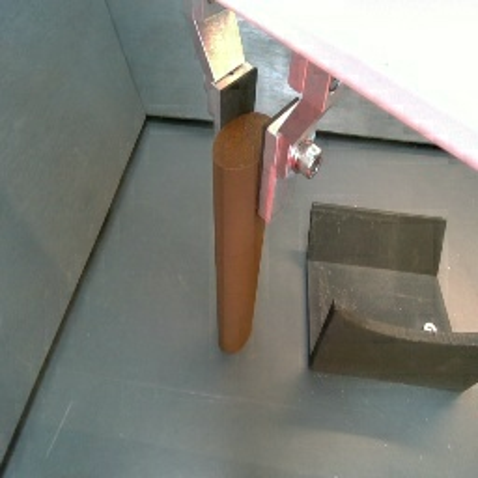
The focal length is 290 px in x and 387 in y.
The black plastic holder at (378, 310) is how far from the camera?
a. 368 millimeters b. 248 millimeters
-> b.
